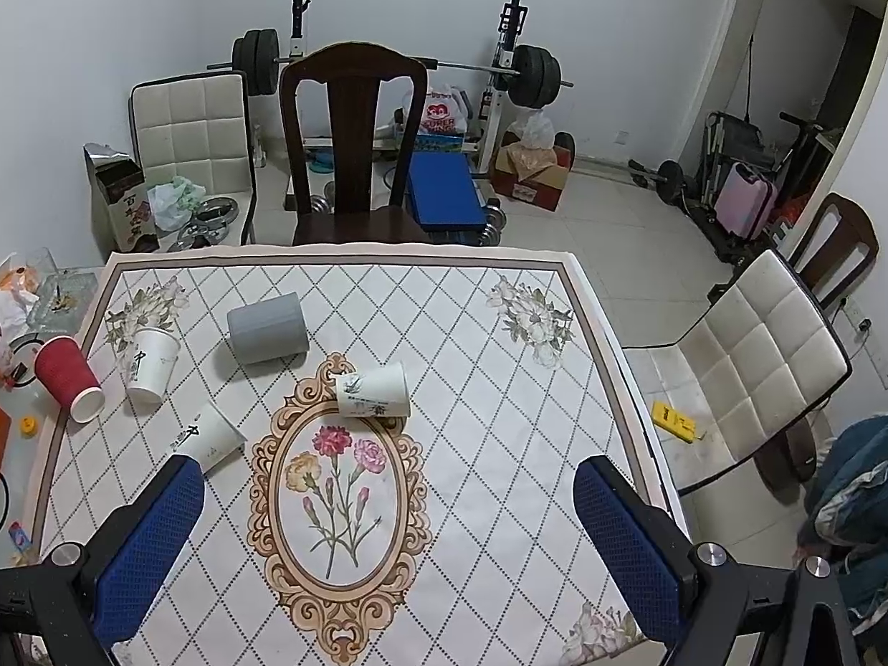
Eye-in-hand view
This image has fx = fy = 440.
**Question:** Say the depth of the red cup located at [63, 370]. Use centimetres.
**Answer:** Estimated at 48 centimetres.

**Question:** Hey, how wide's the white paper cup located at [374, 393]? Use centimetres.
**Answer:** About 6 centimetres.

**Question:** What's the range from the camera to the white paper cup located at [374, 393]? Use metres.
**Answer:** Around 0.52 metres.

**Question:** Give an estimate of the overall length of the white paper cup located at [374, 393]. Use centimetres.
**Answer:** My estimate is 8 centimetres.

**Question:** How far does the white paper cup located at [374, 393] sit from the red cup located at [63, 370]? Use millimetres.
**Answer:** That's roughly 424 millimetres.

